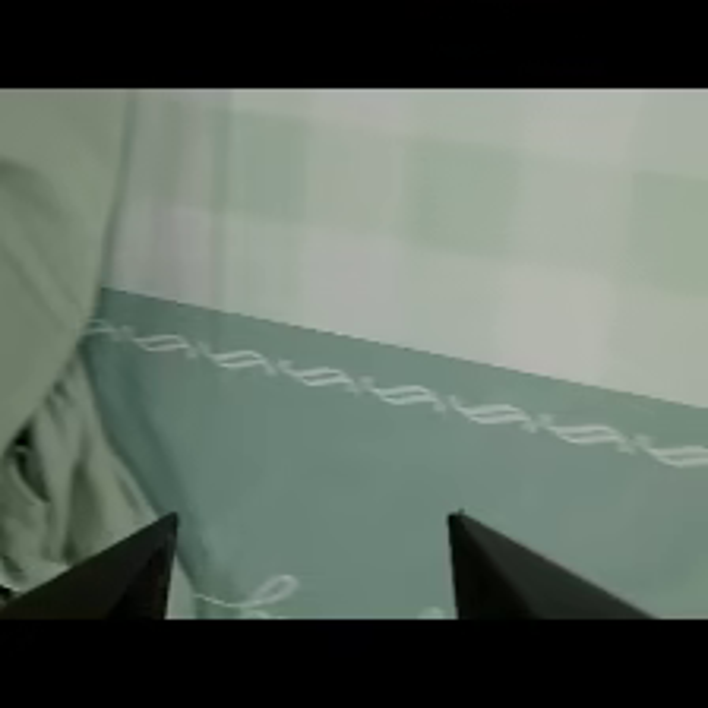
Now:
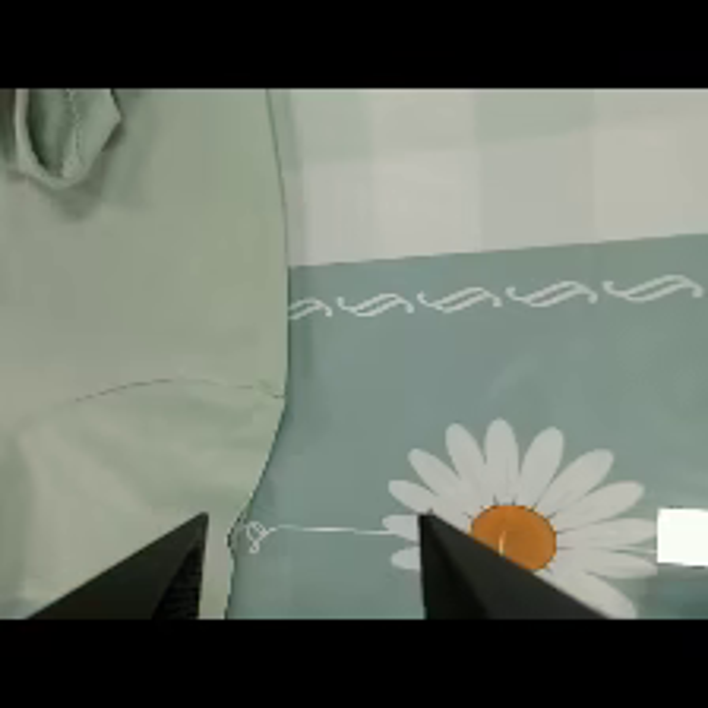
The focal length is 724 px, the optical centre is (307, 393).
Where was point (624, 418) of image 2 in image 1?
out of view
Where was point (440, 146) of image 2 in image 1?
out of view
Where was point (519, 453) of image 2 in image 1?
out of view
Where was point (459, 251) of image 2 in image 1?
out of view
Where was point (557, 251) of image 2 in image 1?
out of view
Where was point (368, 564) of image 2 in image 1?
out of view
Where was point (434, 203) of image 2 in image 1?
out of view
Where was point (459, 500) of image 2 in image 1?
out of view
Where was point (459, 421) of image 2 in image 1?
out of view
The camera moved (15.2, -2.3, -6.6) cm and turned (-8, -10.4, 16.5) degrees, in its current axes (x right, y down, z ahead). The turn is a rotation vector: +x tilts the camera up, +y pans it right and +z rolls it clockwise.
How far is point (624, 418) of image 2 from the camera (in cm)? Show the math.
In image 1: out of view, so can't triangulate
Estimated depth ≈ 31.1 cm
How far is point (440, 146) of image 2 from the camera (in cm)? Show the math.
In image 1: out of view, so can't triangulate
Estimated depth ≈ 29.0 cm
